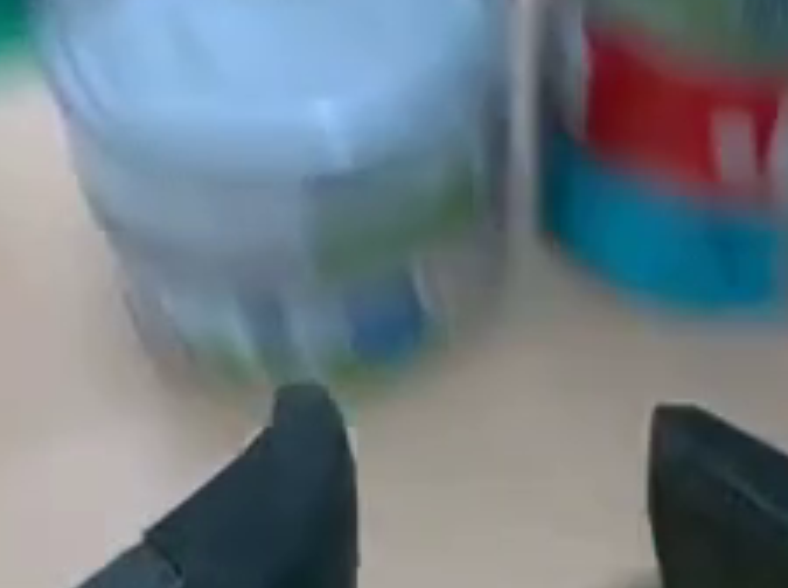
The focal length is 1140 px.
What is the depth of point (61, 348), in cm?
23.4
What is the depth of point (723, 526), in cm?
8.5
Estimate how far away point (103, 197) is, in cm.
20.2
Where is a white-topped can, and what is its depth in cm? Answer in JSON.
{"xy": [271, 29], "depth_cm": 19.8}
